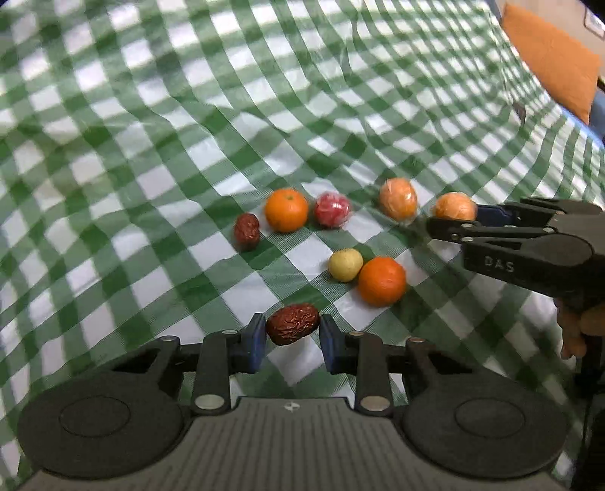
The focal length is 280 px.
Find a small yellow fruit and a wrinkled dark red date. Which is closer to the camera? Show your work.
Small yellow fruit: at (345, 263), depth ~ 20.5 cm
Wrinkled dark red date: at (293, 323), depth ~ 13.7 cm
Compare the depths: 13.7 < 20.5
Closer to the camera: wrinkled dark red date
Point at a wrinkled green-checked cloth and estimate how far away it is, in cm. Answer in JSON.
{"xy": [150, 121], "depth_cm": 25.0}
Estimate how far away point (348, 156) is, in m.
0.288
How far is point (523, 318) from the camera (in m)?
0.177
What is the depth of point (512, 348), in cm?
16.6
